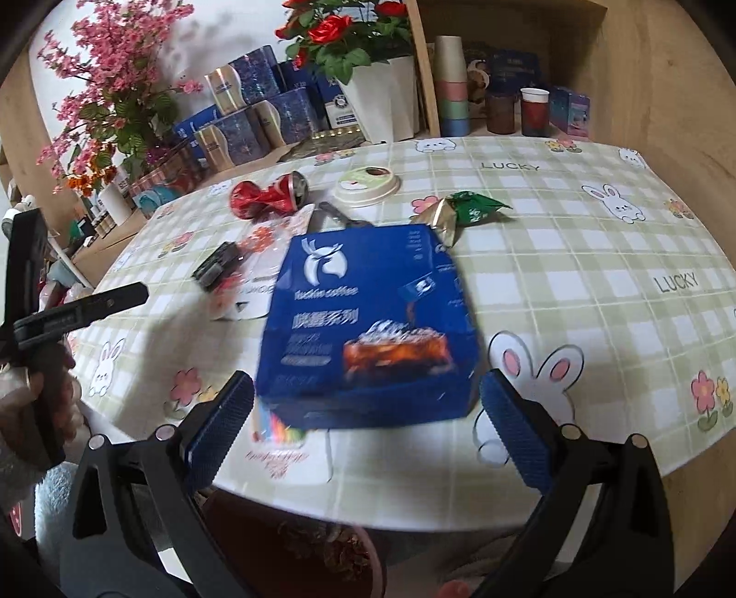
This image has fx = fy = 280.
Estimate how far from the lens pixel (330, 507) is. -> Seen from the camera, pixel (330, 507) lies at a depth of 0.13 m.
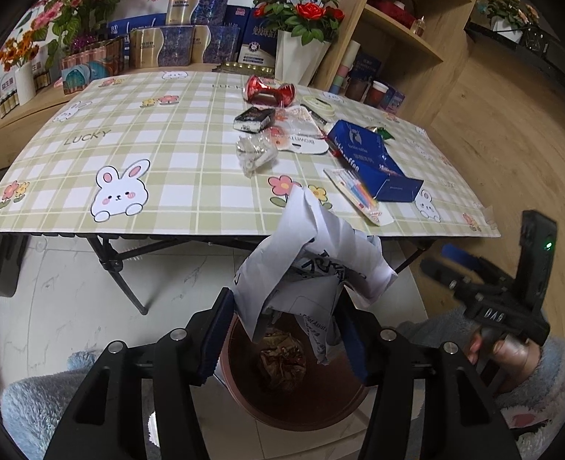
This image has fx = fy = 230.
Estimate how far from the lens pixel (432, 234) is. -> Seen from the camera, pixel (432, 234) lies at a depth of 0.31 m.
